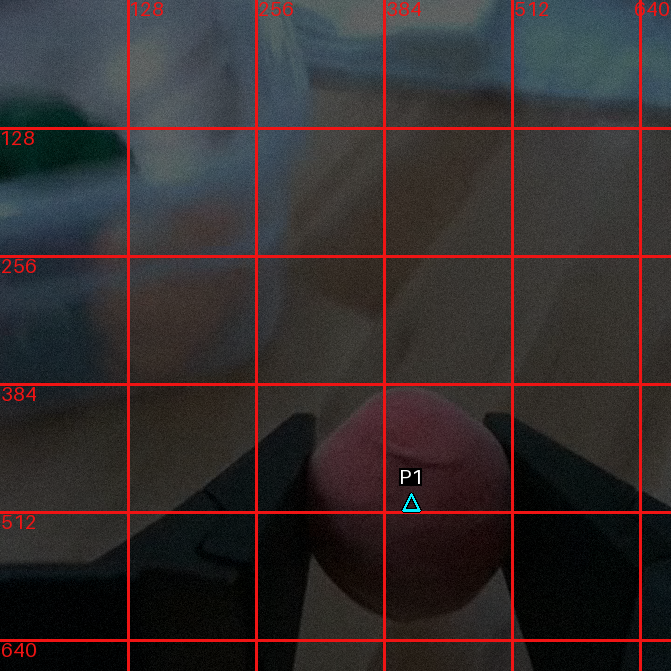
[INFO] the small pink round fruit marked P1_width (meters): 0.031
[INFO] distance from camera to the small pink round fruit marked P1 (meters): 0.079
